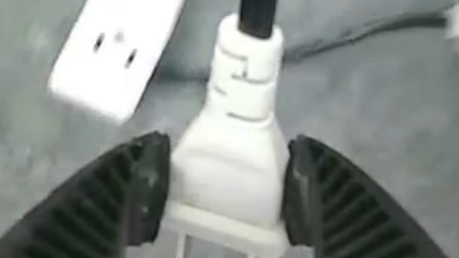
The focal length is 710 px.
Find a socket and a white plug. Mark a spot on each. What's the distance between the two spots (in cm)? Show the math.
Socket: pixel (119, 34), depth ≈ 23.6 cm
White plug: pixel (227, 192), depth ≈ 12.6 cm
Gap in the image plane ≈ 5.1 cm
Depth gap = 23.6 − 12.6 = 11.0 cm
Straight-line distance = √(gap in the image plane² + depth gap²) = √(5.1² + 11.0²) = 12.1 cm
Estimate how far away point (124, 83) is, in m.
0.237
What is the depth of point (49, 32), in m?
0.253
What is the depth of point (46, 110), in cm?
25.9
